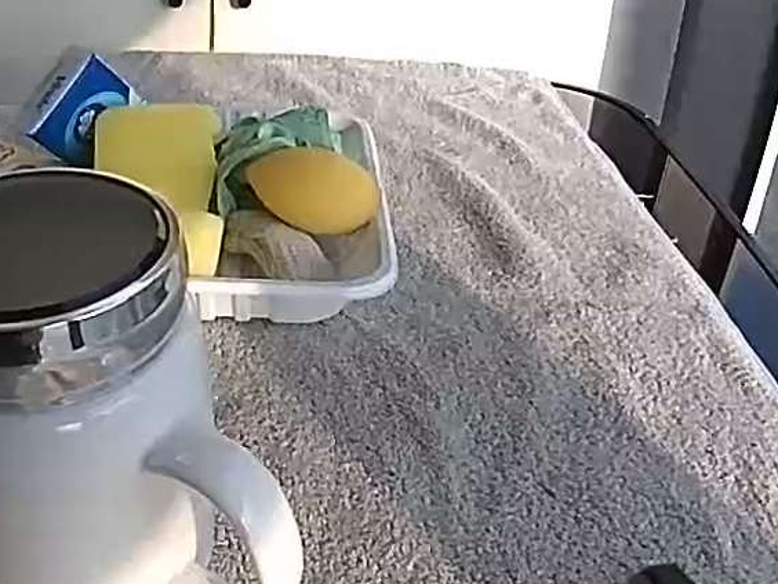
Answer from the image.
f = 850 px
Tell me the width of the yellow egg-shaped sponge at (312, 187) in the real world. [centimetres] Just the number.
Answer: 4
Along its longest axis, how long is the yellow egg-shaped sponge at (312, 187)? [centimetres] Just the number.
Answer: 6
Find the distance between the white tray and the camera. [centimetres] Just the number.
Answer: 37
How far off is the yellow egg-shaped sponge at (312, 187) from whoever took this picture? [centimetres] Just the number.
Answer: 38
